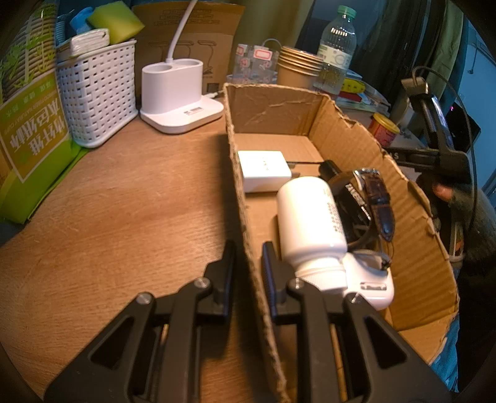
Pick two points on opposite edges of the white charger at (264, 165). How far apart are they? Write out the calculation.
Physical size ≈ 3.8 cm
Opposite edges: (264, 150), (265, 192)
Size in the image = √((265 − 264)² + (192 − 150)²) = 42 px
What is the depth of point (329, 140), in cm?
19.7
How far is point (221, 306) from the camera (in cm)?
7.0
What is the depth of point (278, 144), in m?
0.215
